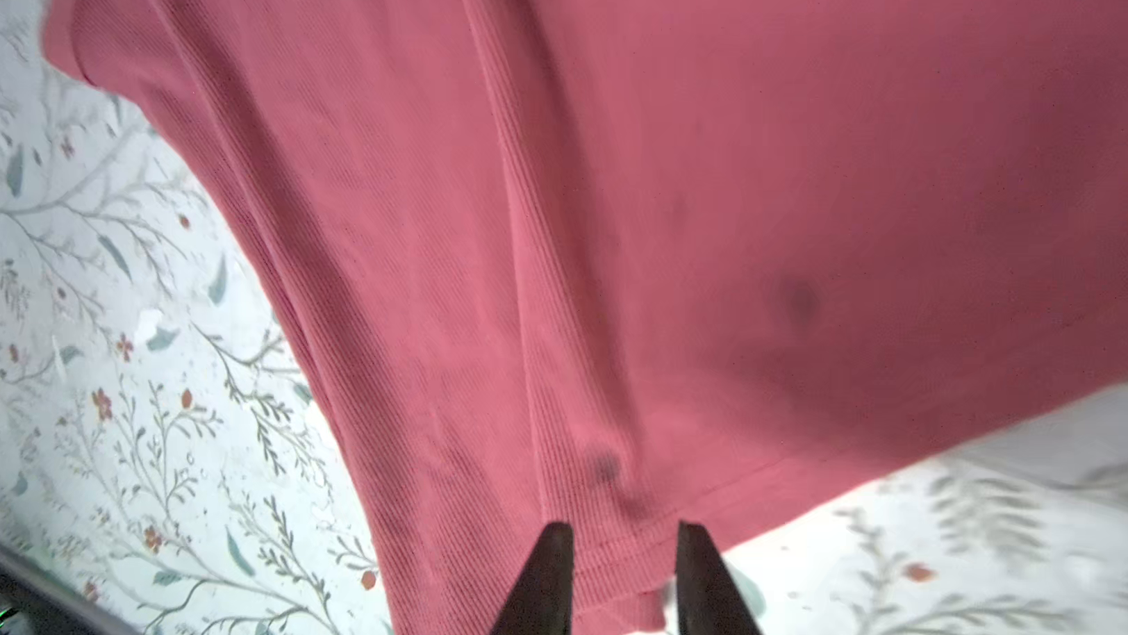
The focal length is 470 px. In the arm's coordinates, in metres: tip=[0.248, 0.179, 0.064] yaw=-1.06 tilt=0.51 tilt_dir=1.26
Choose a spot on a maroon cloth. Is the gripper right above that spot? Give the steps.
Maroon cloth: pixel (706, 190)
Going straight down, the gripper lands at: (689, 446)
Gap right in the image ≈ 0.004 m
Gap up in the image ≈ 0.073 m
Image right, in the arm's axes = (cos(yaw), sin(yaw)) = (cos(-1.06), sin(-1.06)) = (0.489, -0.872)
Image up, in the arm's axes = (-sin(yaw), cos(yaw)) = (0.872, 0.489)
Move = gap right × image right + gap up × image up = 0.004 × (0.489, -0.872) + 0.073 × (0.872, 0.489) = (0.066, 0.032) m
Goal = tip + move = (0.248, 0.179) + (0.066, 0.032) = (0.314, 0.211) m
Length of the move = √(0.066² + 0.032²) = 0.073 m
Lined up (within 0.02 m)? 0.073 ≥ 0.02, so no
